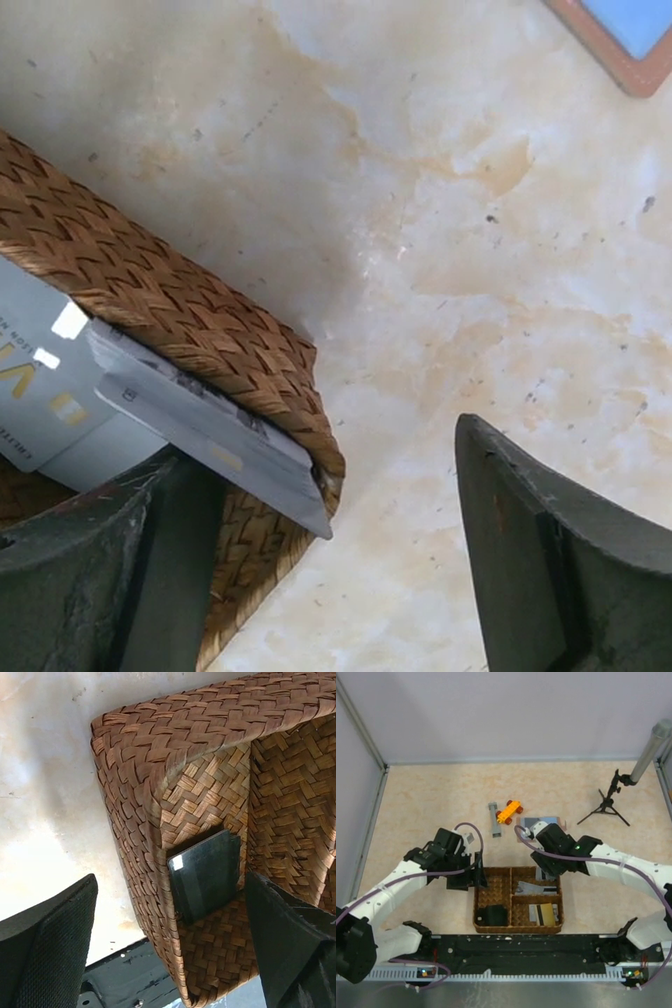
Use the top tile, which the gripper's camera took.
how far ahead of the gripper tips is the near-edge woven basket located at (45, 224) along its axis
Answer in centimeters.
2.3 centimeters.
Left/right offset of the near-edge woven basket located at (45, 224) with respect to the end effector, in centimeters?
6.4 centimeters to the left.
